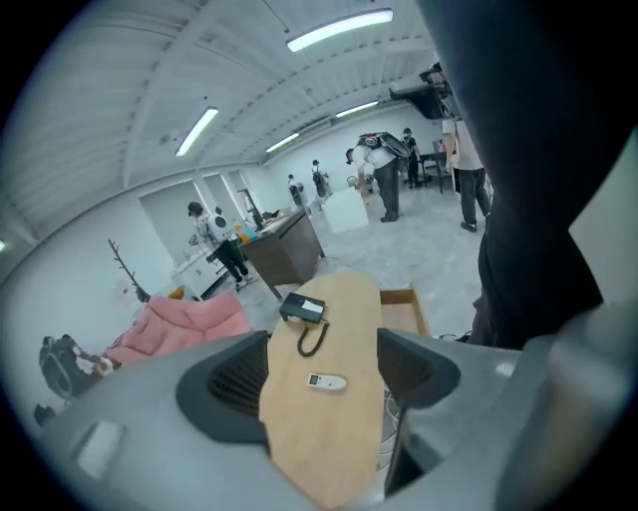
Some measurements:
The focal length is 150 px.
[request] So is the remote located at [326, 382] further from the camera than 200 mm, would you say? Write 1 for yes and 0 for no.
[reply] 1
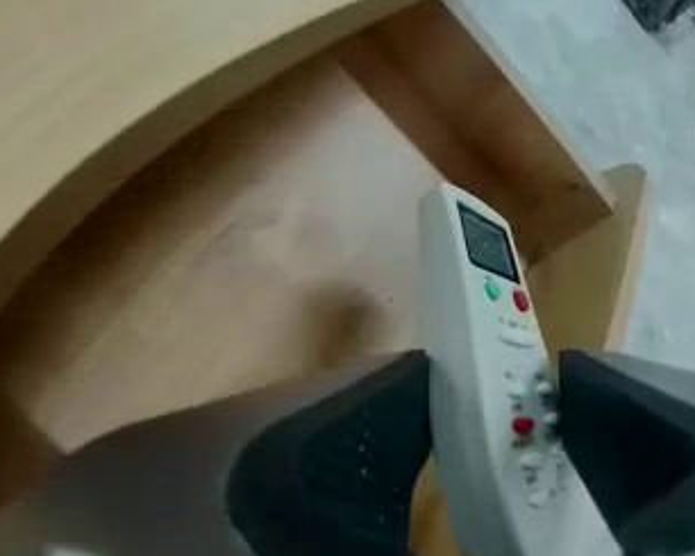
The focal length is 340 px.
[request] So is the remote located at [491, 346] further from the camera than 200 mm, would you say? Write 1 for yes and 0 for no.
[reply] 0
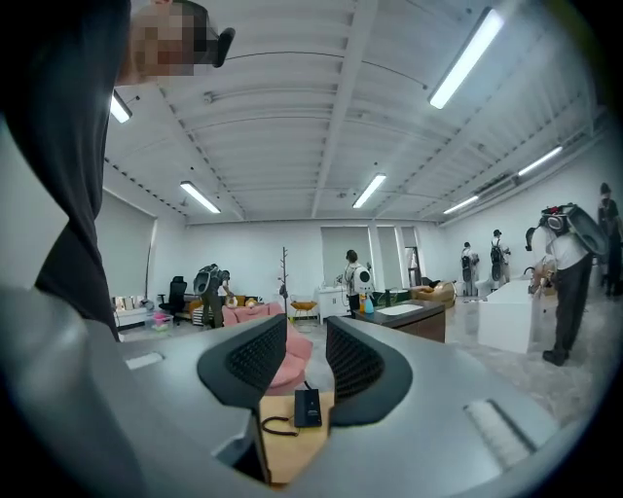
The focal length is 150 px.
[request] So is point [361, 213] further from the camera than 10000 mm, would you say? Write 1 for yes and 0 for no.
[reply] 0
